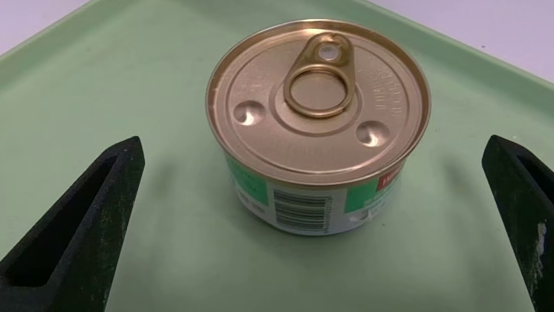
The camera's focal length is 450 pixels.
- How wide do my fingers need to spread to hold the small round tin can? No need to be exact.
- About 65 mm.
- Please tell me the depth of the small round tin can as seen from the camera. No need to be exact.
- About 137 mm.
